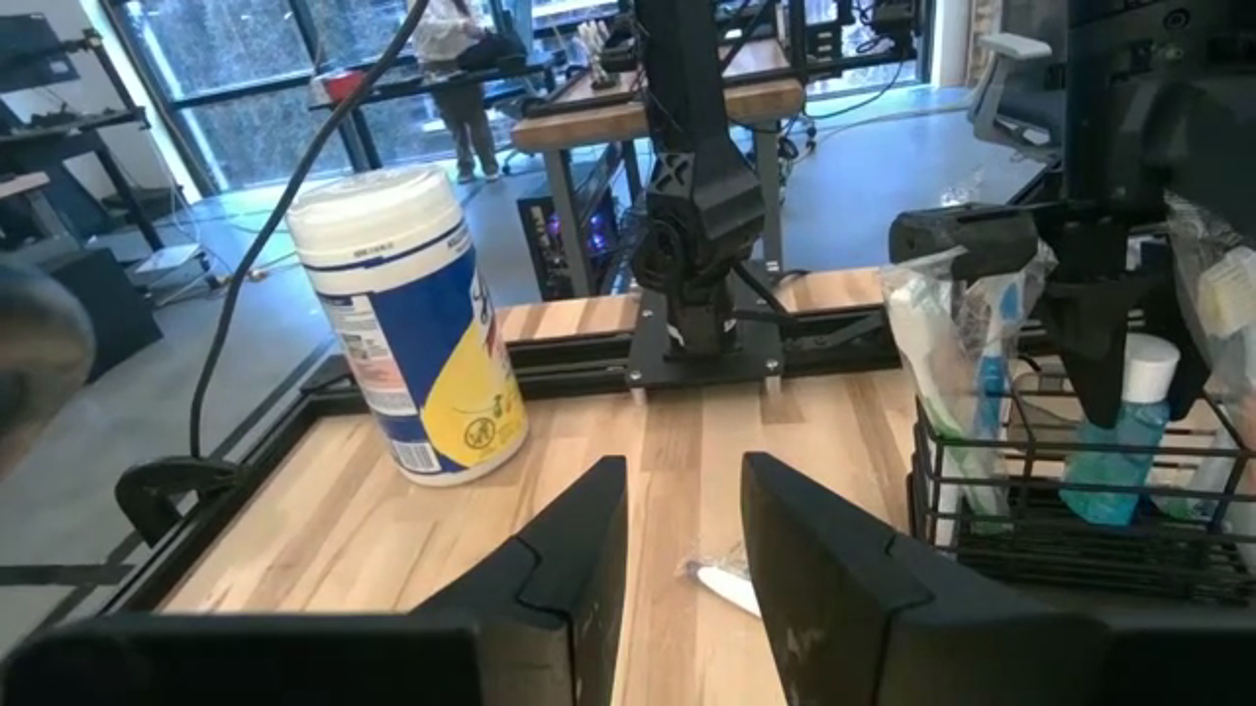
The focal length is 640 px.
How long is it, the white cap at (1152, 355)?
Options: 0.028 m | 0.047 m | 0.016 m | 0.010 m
0.028 m
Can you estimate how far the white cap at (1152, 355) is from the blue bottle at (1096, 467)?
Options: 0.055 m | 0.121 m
0.055 m
